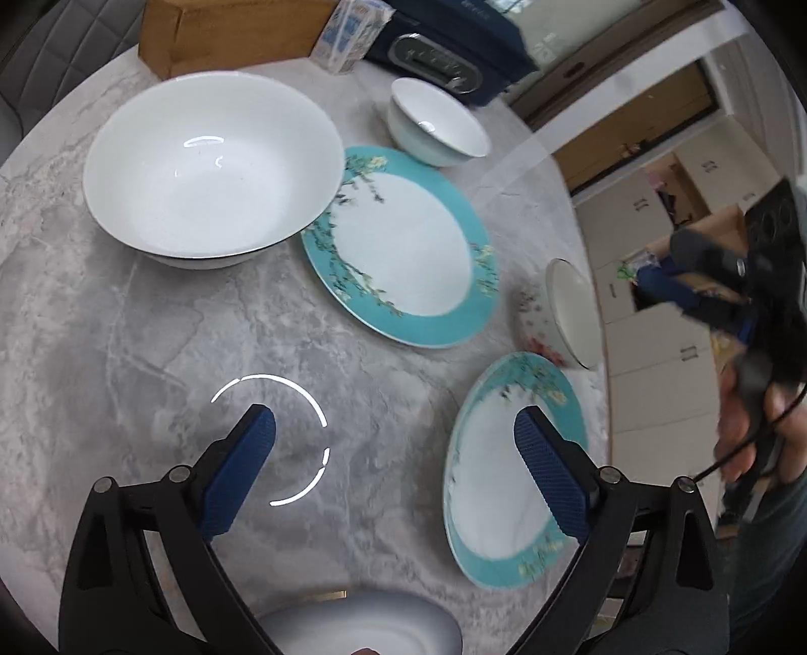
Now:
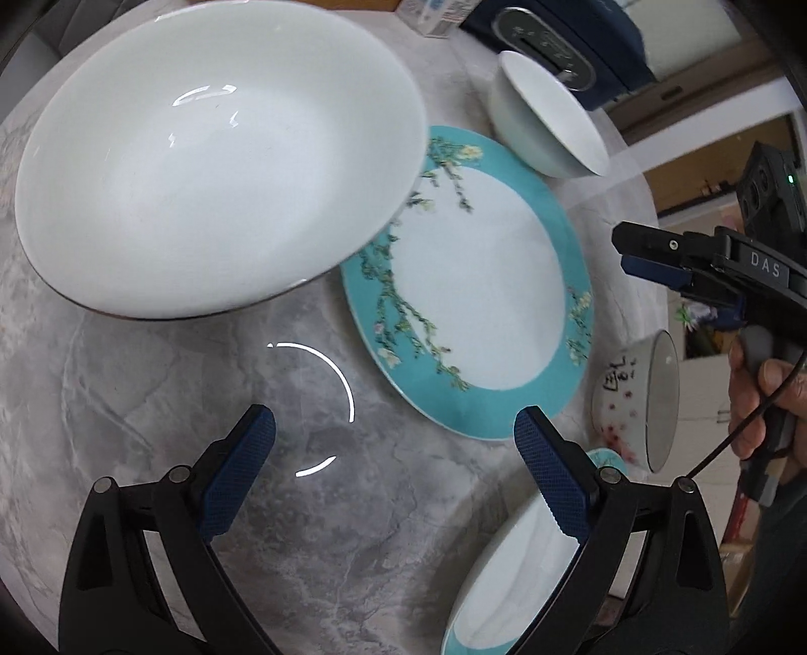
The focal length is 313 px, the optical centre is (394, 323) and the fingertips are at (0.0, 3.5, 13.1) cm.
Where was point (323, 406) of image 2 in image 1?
[306, 337]
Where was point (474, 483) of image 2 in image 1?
[428, 389]
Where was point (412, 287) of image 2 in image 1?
[350, 253]
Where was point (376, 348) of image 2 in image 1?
[334, 290]
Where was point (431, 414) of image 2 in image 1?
[384, 332]
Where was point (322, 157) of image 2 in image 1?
[277, 181]
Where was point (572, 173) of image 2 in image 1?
[459, 161]
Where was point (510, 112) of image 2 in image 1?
[403, 126]
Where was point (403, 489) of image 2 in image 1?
[374, 394]
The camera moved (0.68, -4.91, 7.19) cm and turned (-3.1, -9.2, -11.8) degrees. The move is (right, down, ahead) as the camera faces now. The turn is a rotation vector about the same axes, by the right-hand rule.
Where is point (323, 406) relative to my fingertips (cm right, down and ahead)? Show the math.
Match in image 1: (306, 337)
Lens distortion: small
Without the rotation = (306, 337) rotated by (3.1, 9.2, 11.8) degrees = (359, 307)
Disparity in y = 307 - 406 = -99 px
Pixels from centre = 307 - 323 = -16 px
Depth = (focal length * move down - pixels from centre * move ahead) / disparity = (313 * (-4.91) - (-16) * 7.19) / (-99) = (-1536.83 - (-115.04)) / (-99) = -1421.79 / (-99) = 14.4 cm
Right of the camera: about -3.4 cm
Down from the camera: about 4.0 cm
From the fingertips = (right, down, depth) - fingertips = (-3.4, 4.0, 14.4) - (0.0, 3.5, 13.1) = (-3.4, 0.5, 1.3) cm
Between the fingers? maybe
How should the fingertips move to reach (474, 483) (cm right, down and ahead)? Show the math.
Match in image 1: (428, 389)
Lens distortion: too large to triangulate
Depth: about 16.9 cm
Right of the camera: about 4.9 cm
Down from the camera: about 9.8 cm
From the fingertips = (right, down, depth) - fingertips = (4.9, 9.8, 16.9) - (0.0, 3.5, 13.1) = (4.9, 6.3, 3.8) cm
Between the fingers? no
